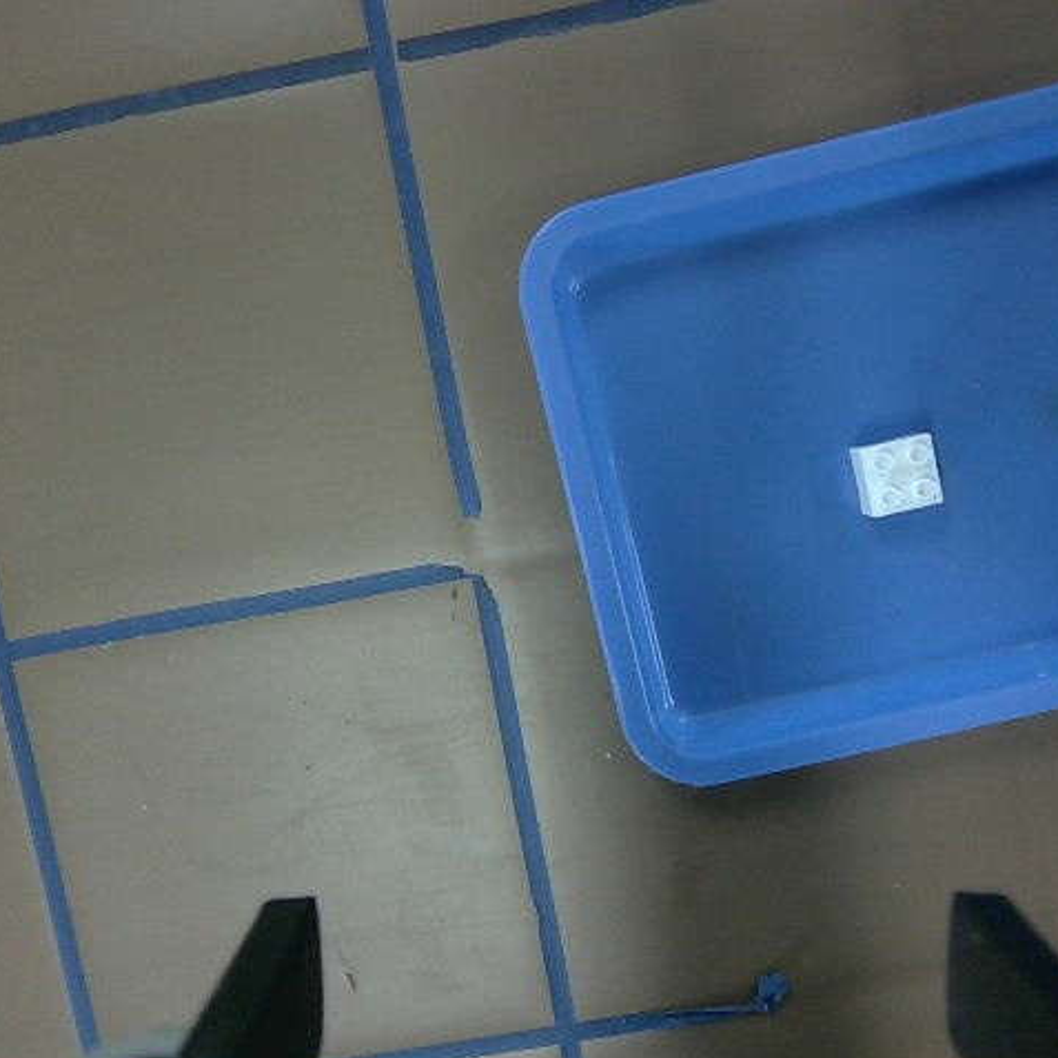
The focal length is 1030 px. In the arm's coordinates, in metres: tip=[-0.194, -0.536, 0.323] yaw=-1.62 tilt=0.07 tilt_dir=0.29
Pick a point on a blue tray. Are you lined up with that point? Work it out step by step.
Blue tray: at (1021, 278)
Where the gripper would land: (609, 631)
Gap right in the picture: about 0.192 m
Gap up in the picture: about 0.157 m
Picture right, in the arm's axes = (cos(yaw), sin(yaw)) = (cos(-1.62), sin(-1.62)) = (-0.049, -0.999)
Picture up, in the arm's axes = (-sin(yaw), cos(yaw)) = (0.999, -0.049)
Move = gap right * picture right + gap up * picture up = 0.192 * (-0.049, -0.999) + 0.157 * (0.999, -0.049) = (0.147, -0.200) m
Target = tip + move = (-0.194, -0.536) + (0.147, -0.200) = (-0.047, -0.736) m
Length of the move = sqrt(0.147^2 + (-0.200)^2) = 0.248 m
Lined up (within 0.02 m)? 0.248 >= 0.02, so no
